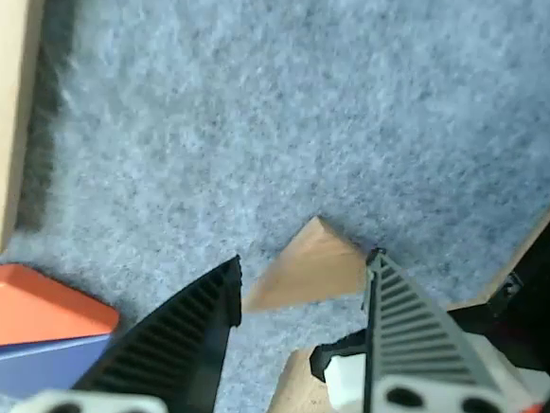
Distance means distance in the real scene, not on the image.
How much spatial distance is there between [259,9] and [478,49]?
50 millimetres

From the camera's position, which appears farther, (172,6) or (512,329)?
(512,329)

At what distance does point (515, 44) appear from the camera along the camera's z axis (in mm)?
98

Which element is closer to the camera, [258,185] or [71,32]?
[71,32]

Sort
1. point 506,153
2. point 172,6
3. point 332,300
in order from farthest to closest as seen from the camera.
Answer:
point 332,300 → point 506,153 → point 172,6

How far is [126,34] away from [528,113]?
0.097 m

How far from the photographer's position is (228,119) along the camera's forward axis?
10.4 centimetres

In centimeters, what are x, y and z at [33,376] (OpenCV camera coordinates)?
(-7.8, 5.5, 13.6)

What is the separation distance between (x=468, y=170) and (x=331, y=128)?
3.9 cm

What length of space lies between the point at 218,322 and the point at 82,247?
4.8 centimetres

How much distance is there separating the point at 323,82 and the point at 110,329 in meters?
0.094

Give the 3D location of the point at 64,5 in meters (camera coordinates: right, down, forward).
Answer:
(-0.044, -0.042, 0.089)

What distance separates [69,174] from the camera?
0.110m

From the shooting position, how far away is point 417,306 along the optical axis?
0.323ft

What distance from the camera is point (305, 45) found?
0.315 feet

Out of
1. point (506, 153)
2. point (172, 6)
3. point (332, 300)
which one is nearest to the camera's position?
point (172, 6)

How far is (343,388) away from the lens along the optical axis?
0.142 metres

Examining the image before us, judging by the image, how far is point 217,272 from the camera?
115 mm

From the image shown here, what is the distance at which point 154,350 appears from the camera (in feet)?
0.295

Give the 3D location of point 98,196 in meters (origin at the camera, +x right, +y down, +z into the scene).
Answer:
(-0.047, -0.003, 0.114)

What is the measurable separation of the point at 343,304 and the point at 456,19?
86 mm

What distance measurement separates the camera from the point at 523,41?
0.097 metres
